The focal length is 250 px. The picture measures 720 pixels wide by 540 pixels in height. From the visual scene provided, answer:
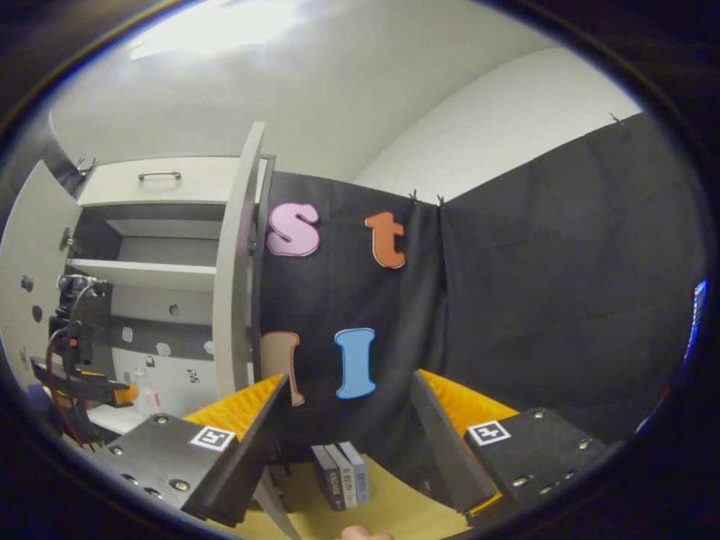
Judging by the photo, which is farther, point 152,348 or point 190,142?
point 190,142

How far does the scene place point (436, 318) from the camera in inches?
35.07

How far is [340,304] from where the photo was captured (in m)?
0.81

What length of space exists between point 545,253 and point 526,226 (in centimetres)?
15.7

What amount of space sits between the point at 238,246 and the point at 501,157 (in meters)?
1.35

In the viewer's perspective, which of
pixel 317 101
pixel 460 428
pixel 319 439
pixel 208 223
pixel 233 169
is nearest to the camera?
pixel 460 428

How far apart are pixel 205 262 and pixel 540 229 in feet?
3.79

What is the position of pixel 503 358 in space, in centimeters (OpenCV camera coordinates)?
(48.9, 33.1, 64.8)

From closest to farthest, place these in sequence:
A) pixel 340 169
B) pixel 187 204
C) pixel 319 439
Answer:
pixel 187 204
pixel 319 439
pixel 340 169

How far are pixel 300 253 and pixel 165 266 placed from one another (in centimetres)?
48.1

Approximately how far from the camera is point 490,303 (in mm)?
777

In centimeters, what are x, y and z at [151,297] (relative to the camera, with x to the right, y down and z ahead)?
(-65.7, 9.6, 53.8)

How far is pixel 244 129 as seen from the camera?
168.7 centimetres

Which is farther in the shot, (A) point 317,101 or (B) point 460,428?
(A) point 317,101

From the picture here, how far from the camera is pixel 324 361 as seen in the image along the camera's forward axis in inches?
28.25

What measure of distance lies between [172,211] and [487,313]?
40.54 inches

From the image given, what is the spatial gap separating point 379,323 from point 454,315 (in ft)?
1.03

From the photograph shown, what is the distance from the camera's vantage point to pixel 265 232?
2.580 ft

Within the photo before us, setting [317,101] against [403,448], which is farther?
[317,101]

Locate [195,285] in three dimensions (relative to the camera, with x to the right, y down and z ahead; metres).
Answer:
(-0.428, 0.044, 0.515)

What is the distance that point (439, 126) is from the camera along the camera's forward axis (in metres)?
1.52

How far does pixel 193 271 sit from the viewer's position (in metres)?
0.39

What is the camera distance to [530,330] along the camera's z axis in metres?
0.60
